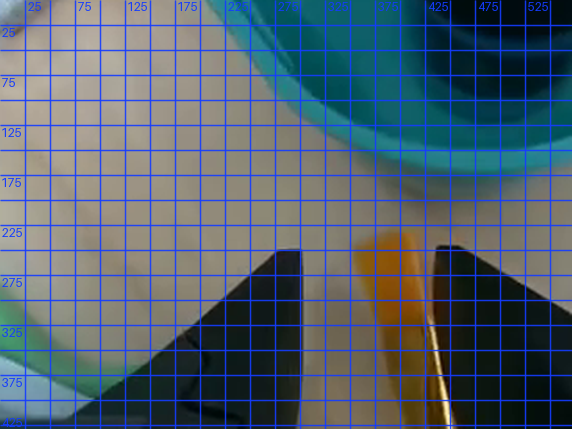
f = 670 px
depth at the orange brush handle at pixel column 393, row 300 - 125mm
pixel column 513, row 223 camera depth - 124mm
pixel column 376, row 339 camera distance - 126mm
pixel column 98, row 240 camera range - 140mm
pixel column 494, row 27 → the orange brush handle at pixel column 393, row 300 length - 55mm
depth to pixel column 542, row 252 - 122mm
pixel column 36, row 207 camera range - 144mm
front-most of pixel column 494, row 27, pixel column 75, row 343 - pixel column 494, row 27
